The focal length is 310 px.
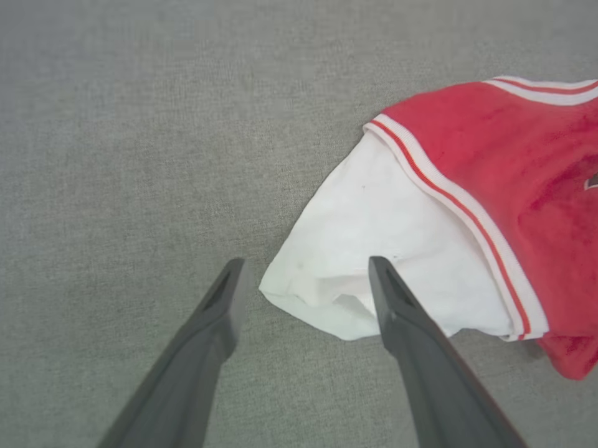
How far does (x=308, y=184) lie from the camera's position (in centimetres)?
19.2

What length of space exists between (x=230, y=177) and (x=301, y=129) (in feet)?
0.18

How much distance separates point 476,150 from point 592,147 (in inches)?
3.35

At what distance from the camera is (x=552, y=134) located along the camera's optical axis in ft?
0.63

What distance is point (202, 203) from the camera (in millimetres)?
187

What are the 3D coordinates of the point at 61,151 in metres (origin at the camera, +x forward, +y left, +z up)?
(0.195, 0.151, 0.046)

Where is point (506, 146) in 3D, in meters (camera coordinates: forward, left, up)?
(0.188, -0.133, 0.050)

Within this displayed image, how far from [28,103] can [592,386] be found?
420 mm

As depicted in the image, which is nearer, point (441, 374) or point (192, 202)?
point (441, 374)

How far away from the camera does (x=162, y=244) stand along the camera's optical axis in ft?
0.59

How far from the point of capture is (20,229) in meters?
0.18

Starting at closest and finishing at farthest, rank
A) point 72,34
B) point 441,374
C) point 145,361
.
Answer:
point 441,374, point 145,361, point 72,34

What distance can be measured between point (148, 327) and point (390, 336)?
0.14 meters

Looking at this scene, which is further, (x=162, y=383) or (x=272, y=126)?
(x=272, y=126)

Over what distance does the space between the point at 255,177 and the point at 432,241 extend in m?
0.11

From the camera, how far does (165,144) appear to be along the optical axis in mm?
196

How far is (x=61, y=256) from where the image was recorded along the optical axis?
0.18 meters

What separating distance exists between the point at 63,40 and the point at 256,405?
284mm

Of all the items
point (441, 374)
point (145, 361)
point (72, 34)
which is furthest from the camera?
point (72, 34)

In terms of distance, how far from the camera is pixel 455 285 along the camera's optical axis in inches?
6.42

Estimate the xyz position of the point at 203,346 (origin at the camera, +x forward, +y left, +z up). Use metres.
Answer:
(0.072, 0.022, -0.028)

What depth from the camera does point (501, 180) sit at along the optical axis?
17.9cm
